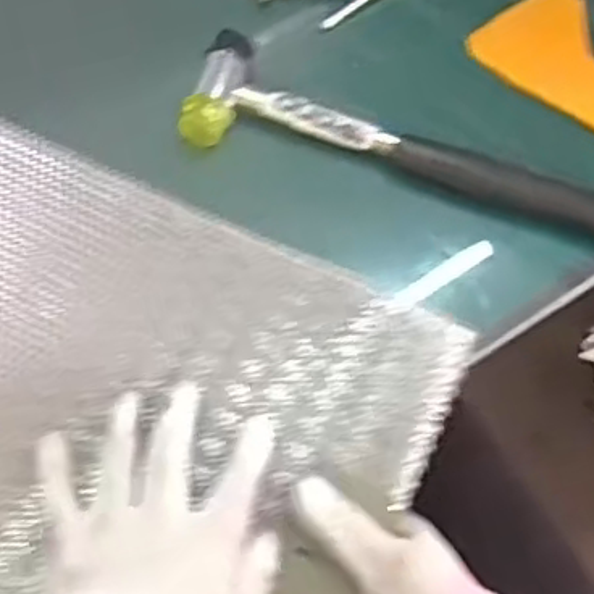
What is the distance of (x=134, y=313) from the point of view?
0.490m

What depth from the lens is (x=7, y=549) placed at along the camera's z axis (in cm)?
44.5

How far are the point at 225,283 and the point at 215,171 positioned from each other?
0.081m

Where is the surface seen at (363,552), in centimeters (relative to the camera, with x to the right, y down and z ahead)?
(3.0, 11.6, 42.8)

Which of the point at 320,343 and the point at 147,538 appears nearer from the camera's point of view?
the point at 147,538

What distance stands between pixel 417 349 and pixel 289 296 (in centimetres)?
7.0

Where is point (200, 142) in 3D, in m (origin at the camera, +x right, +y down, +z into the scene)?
(-0.052, -0.082, 0.515)

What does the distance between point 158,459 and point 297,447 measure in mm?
69

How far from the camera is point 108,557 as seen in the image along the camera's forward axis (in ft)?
1.363

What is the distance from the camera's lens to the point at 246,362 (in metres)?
0.477

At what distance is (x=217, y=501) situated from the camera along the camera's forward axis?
16.97 inches

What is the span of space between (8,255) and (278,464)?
0.594ft

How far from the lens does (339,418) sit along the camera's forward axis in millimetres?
475

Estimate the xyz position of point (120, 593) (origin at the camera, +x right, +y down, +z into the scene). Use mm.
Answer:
(-78, 130, 407)

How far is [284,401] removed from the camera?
0.473m

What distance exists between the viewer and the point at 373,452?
1.543 ft

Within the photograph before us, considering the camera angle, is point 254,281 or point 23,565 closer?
point 23,565

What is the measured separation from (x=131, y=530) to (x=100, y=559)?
19 mm

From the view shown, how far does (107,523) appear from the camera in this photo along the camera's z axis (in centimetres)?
42.4

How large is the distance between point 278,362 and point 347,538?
0.098 meters
